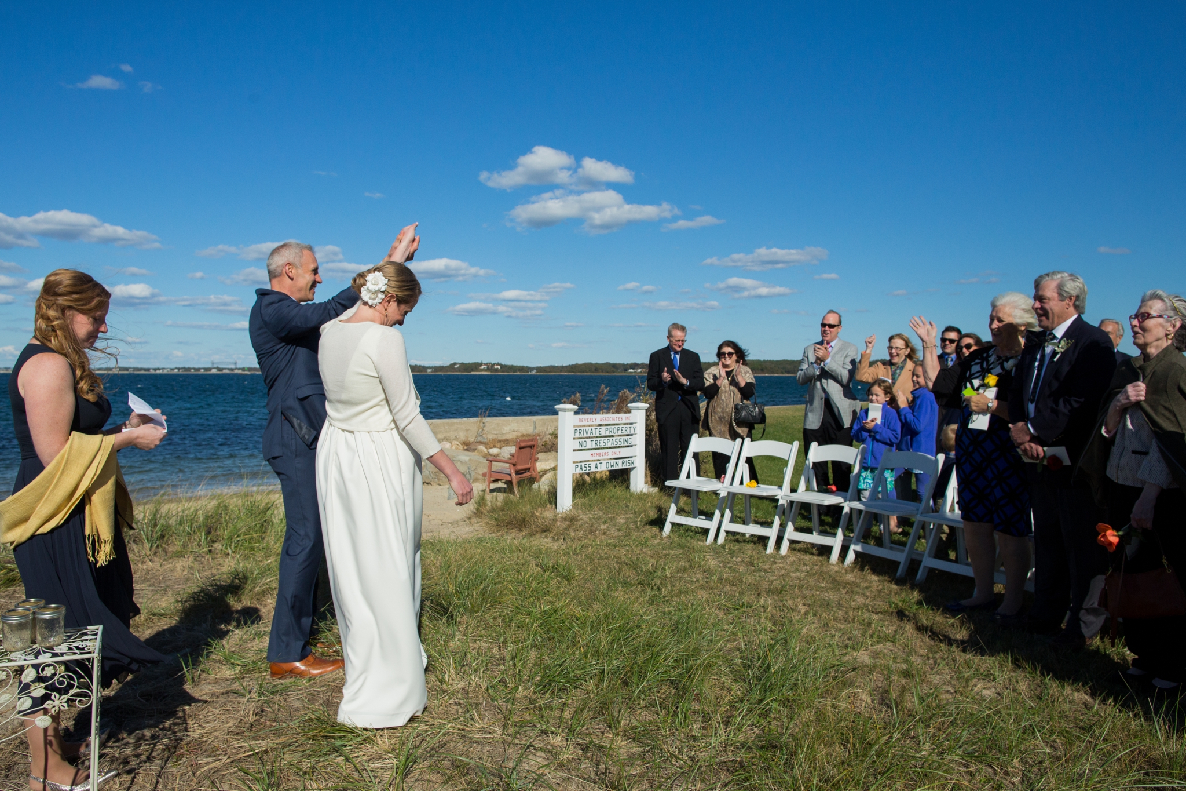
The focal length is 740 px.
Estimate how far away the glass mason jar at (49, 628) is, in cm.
233.6
